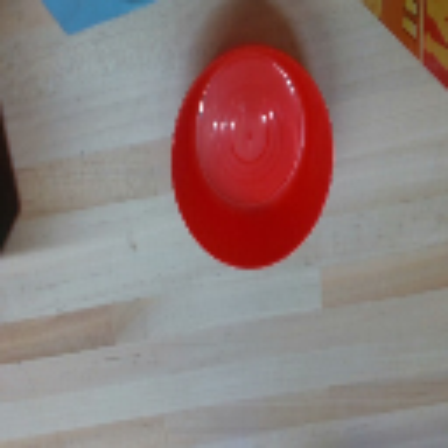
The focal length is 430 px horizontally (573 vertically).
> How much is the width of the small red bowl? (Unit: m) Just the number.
0.119
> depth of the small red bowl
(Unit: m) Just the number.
0.349
